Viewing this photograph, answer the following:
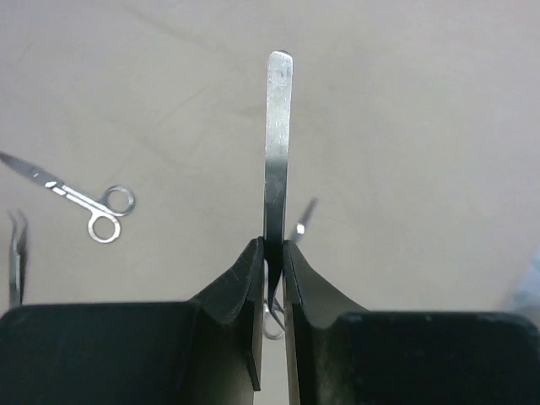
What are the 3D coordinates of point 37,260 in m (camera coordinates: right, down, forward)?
(-0.215, 0.047, 0.294)

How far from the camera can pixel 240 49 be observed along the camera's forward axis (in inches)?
11.58

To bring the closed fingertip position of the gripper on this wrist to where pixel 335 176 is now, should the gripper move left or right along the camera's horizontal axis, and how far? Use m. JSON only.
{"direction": "right", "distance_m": 0.053}

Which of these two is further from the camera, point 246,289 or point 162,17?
point 162,17

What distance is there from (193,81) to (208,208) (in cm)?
11.4

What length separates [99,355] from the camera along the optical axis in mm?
31

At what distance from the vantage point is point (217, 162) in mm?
293

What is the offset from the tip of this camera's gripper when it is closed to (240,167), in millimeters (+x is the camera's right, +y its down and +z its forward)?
(-30, -53, 143)

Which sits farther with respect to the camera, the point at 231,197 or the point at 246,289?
the point at 231,197

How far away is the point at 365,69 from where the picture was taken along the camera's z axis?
29.1 cm

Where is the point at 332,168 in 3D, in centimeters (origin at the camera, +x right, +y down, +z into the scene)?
(4.8, -3.4, 29.1)

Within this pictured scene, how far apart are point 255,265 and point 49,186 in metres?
0.28

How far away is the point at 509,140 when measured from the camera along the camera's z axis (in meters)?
0.29

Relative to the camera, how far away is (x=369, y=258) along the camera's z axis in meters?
0.29

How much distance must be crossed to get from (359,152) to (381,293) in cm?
12.4

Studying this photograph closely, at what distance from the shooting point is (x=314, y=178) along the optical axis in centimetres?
29.1

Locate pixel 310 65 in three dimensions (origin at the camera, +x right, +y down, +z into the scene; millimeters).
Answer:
(29, -126, 292)

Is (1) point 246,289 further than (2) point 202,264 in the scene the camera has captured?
No

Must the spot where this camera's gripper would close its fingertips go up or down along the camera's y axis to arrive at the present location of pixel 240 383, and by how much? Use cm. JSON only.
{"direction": "down", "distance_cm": 1.9}

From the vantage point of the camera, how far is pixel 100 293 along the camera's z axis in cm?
29.3

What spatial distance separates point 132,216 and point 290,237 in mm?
141

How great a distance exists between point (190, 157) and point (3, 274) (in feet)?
0.65

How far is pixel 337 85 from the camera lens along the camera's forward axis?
292 millimetres

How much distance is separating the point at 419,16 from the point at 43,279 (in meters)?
0.41

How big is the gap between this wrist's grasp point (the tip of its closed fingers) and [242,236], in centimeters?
14.5
